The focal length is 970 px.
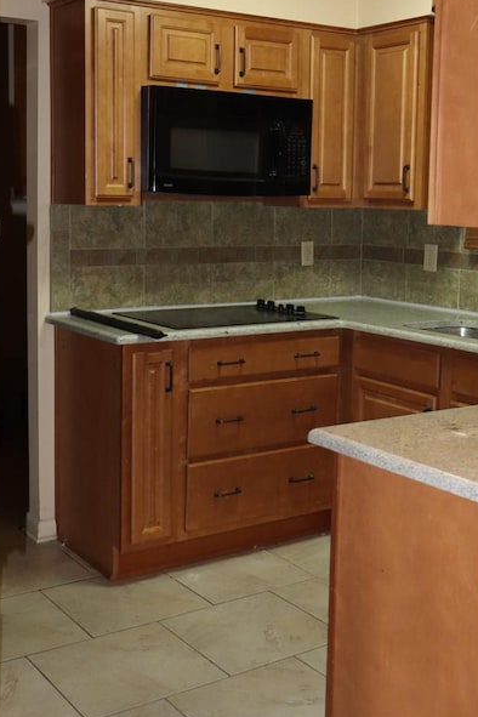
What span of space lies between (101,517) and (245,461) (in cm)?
59

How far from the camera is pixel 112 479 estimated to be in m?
3.58

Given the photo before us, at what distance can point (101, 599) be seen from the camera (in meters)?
3.47

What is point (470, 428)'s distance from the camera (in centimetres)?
205

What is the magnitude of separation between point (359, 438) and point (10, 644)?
166 centimetres

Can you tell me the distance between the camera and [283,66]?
12.9 feet

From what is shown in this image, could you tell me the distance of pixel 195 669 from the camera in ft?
9.77

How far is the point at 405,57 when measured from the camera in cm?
394

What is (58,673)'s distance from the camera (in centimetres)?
294

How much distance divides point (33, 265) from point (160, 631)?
1505mm

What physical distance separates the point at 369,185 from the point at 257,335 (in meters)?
0.95

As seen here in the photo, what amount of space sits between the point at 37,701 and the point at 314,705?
0.77 m

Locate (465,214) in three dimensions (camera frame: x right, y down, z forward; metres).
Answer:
(0.48, -0.31, 2.03)

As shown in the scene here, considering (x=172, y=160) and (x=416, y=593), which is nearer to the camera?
(x=416, y=593)

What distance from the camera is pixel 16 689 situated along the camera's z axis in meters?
2.84

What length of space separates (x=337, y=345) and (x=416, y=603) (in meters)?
2.11

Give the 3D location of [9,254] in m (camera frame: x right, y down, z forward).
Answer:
(-1.21, -0.55, 5.12)

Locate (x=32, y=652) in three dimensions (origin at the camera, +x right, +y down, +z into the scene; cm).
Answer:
(-63, 89, 307)

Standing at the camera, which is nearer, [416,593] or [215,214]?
[416,593]

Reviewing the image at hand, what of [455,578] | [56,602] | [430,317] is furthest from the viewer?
[430,317]

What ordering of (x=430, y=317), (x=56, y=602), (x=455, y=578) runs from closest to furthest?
(x=455, y=578) < (x=56, y=602) < (x=430, y=317)

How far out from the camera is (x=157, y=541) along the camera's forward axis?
3644 mm

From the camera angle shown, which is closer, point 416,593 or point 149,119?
point 416,593
